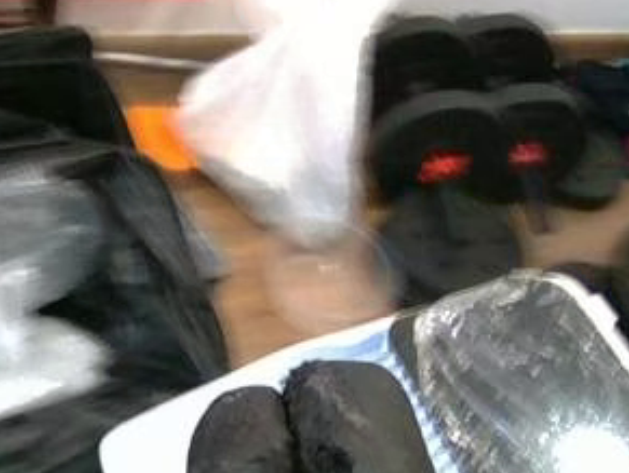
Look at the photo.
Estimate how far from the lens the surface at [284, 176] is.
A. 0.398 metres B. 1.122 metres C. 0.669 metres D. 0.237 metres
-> B
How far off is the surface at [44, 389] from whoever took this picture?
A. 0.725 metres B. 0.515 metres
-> A
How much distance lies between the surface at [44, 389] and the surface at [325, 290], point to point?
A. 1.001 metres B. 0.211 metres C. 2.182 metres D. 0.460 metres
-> D
